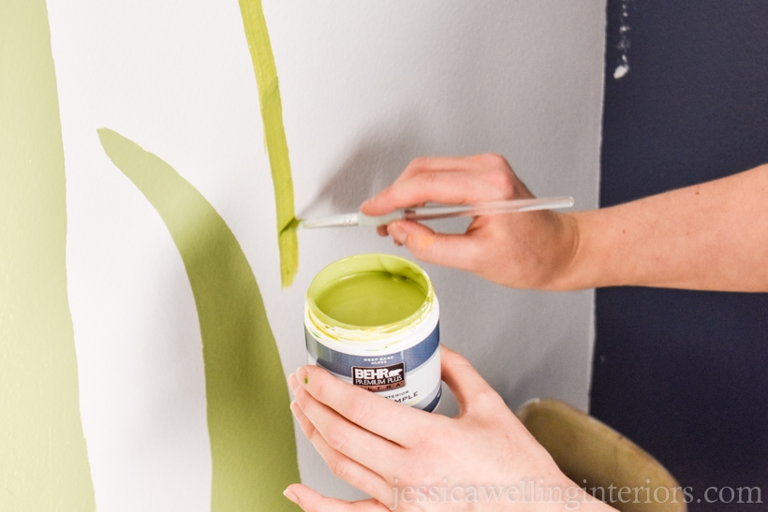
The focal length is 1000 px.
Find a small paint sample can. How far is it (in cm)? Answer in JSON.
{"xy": [377, 327], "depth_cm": 51.8}
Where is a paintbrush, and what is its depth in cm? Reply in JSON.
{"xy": [433, 213], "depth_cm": 60.6}
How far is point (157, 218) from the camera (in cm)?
53.9
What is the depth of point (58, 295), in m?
0.50
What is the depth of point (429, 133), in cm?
70.3
